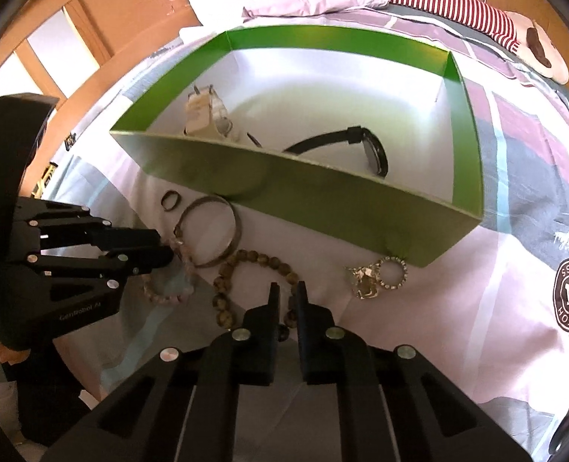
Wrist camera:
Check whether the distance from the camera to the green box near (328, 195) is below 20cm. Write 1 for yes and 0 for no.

1

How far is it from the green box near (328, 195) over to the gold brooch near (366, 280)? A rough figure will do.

6cm

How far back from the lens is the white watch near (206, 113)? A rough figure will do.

15cm

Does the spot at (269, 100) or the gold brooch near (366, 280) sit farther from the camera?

the spot at (269, 100)

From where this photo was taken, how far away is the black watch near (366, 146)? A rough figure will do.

16cm

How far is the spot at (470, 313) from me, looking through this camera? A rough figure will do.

11cm

